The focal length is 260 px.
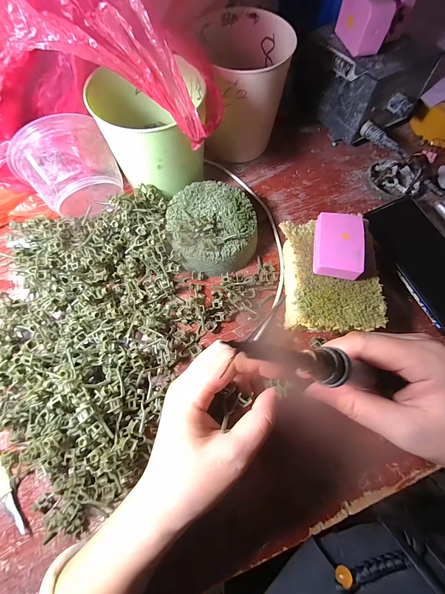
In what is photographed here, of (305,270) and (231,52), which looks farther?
(231,52)

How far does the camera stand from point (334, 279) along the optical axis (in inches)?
10.33

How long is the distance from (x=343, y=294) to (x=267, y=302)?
80 millimetres

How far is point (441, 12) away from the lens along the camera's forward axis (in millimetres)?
384

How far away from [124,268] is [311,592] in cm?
30.6

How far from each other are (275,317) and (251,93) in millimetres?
244

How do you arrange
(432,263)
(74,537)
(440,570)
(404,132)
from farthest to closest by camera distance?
(404,132) > (432,263) > (74,537) > (440,570)

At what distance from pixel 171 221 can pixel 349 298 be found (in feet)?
0.670

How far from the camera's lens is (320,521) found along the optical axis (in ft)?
0.754

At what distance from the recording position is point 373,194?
35.2 centimetres

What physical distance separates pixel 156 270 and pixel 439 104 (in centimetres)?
44.0

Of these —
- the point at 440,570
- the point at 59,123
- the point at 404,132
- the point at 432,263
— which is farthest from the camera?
the point at 404,132

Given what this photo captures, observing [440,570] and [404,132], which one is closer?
[440,570]

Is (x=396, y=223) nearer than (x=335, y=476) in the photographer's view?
No

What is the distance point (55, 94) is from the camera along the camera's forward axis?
0.277 metres

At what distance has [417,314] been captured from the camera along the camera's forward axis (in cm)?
29.6

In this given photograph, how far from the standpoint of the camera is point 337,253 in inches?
9.90

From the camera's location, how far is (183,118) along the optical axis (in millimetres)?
226

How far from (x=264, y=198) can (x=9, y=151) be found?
285 mm

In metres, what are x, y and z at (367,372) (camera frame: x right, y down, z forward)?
(0.096, 0.050, 0.173)

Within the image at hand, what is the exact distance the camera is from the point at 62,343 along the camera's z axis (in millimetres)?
252

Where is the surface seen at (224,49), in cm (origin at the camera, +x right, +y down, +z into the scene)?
(0.3, -30.8, 32.4)

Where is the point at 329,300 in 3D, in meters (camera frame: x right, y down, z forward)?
(0.106, 0.003, 0.258)
